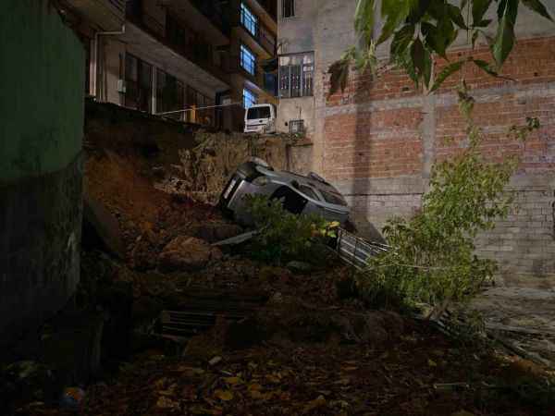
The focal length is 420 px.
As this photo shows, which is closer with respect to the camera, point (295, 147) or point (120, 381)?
point (120, 381)

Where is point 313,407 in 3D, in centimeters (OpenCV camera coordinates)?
(21, 118, 249)

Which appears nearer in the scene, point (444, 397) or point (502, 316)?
point (444, 397)

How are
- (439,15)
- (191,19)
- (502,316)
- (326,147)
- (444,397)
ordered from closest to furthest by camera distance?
(439,15) → (444,397) → (502,316) → (326,147) → (191,19)

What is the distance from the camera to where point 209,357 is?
327cm

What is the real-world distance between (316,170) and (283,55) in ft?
14.4

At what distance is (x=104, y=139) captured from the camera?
35.3 ft

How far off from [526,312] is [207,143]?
9382 millimetres

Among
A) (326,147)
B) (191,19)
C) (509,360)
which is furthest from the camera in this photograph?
(191,19)

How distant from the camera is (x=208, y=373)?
2920mm

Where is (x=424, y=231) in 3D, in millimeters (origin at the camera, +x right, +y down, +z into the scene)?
(1545, 249, 4434)

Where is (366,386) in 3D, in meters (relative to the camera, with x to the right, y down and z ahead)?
(0.61, 1.21, 2.85)

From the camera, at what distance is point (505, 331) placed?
17.1 ft

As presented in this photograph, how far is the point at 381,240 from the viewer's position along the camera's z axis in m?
10.7

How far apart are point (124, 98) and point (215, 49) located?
30.0ft

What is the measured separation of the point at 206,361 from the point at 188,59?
58.8 feet

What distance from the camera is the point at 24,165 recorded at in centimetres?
230

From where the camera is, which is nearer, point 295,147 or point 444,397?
point 444,397

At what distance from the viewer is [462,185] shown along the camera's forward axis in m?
4.25

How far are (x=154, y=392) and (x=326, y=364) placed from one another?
1.33 meters

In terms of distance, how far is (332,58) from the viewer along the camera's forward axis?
12.1 meters

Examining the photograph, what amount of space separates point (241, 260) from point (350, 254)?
210 centimetres

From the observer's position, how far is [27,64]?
7.57 ft
